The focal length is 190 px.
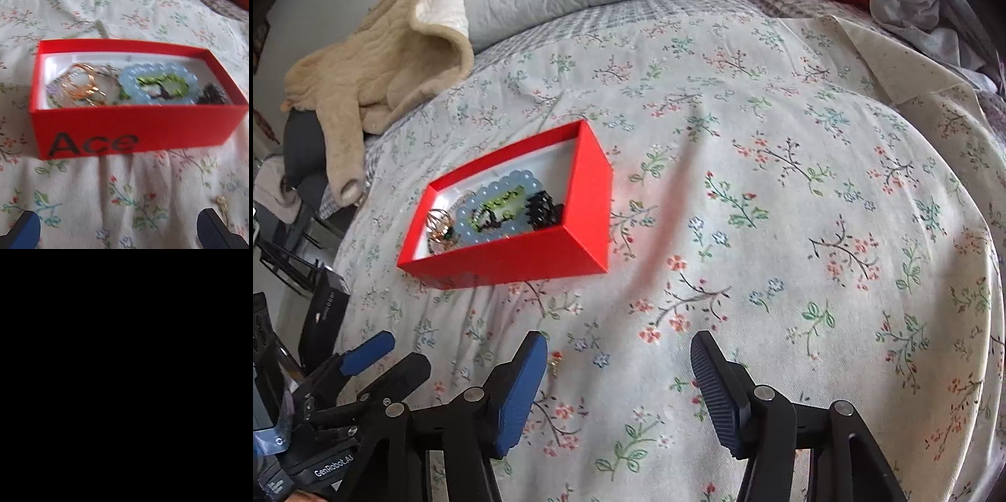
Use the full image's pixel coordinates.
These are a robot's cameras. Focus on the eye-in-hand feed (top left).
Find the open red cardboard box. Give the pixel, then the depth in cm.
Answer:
[138,128], 16.5 cm

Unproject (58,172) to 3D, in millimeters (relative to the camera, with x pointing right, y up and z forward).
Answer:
(-51, -37, 164)

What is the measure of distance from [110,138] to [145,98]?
0.041 m

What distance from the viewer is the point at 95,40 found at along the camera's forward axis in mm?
198

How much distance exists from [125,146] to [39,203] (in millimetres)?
80

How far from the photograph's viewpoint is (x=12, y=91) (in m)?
0.207

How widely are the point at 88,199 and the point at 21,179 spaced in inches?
2.11

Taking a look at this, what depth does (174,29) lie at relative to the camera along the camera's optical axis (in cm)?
42.4

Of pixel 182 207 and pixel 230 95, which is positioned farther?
pixel 230 95

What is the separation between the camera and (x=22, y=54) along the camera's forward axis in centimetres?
24.8

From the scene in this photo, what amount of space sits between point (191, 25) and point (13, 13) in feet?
1.178

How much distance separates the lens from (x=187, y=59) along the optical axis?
0.748 ft

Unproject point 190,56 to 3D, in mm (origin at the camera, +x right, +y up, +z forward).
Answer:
(71, 76, 231)

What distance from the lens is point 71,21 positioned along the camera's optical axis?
36.1cm

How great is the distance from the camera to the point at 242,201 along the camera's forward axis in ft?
0.571

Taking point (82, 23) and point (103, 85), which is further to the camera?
point (82, 23)

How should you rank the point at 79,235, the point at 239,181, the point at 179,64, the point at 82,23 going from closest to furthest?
the point at 79,235 → the point at 239,181 → the point at 179,64 → the point at 82,23

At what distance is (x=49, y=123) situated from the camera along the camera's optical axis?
0.462 feet
